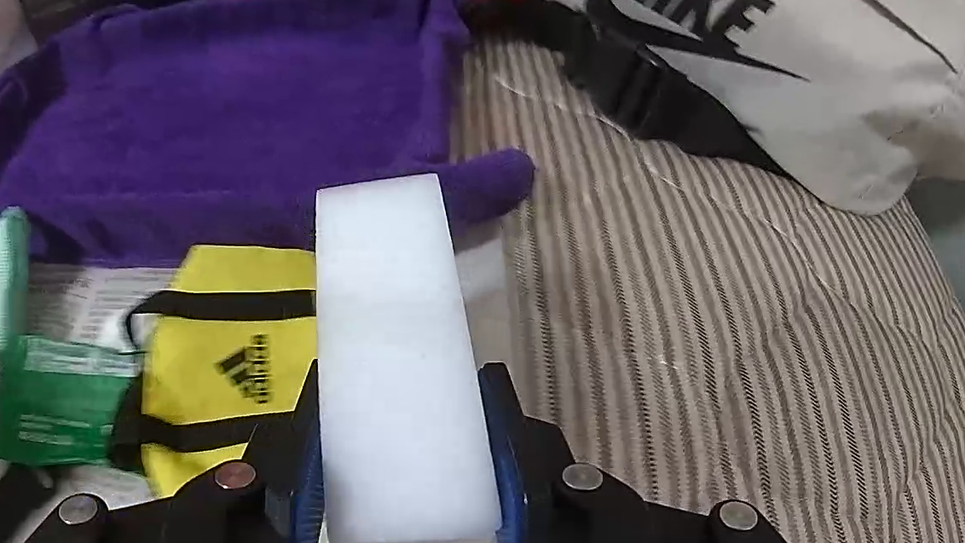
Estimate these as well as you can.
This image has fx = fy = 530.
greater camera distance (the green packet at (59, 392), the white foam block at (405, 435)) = The green packet.
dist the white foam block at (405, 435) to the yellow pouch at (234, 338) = 98 mm.
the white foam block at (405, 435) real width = 30 mm.
